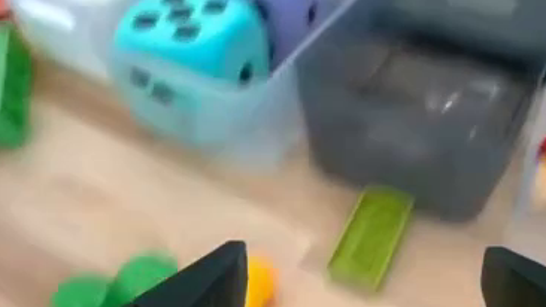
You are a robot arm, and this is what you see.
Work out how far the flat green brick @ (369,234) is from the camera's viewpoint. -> ~287mm
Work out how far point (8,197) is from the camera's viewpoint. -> ~345mm
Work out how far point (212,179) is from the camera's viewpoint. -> ~342mm
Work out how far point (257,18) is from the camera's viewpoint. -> ~347mm
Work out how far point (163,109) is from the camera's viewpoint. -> ~335mm
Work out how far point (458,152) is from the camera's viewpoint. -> ~250mm
